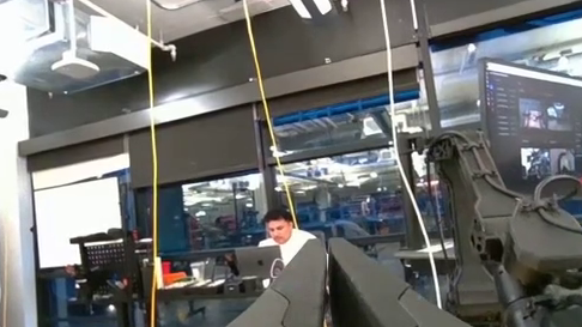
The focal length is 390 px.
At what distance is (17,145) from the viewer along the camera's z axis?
12.942 feet

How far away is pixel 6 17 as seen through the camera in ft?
9.125

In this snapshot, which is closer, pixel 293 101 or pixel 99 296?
pixel 99 296

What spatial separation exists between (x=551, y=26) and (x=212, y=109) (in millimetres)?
2615

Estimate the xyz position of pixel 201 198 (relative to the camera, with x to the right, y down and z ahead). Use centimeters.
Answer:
(-80.8, 31.7, 348.6)

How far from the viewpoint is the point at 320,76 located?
3.118m

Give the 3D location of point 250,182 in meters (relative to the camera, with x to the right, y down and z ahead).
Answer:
(-0.349, 0.169, 3.352)

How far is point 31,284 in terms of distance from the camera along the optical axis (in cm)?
368.9

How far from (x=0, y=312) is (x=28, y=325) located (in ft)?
1.036

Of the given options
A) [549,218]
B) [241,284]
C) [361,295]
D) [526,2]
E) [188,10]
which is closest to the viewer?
[361,295]

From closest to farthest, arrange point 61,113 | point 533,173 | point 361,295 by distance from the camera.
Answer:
point 361,295 → point 533,173 → point 61,113

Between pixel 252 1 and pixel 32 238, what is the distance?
3.129 metres

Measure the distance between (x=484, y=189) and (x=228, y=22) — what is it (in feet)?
10.583

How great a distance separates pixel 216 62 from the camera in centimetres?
342.5

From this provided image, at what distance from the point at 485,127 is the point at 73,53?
110.81 inches

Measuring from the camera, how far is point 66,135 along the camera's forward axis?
3794 mm

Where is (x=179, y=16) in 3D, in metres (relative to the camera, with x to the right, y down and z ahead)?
(-0.921, -1.204, 3.232)

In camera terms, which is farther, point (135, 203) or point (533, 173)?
point (135, 203)

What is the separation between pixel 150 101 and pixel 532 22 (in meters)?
3.120

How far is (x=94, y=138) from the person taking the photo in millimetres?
3700

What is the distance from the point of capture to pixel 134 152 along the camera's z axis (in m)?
3.612

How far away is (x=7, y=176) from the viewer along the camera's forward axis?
3.824 m

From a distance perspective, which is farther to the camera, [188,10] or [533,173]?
[188,10]
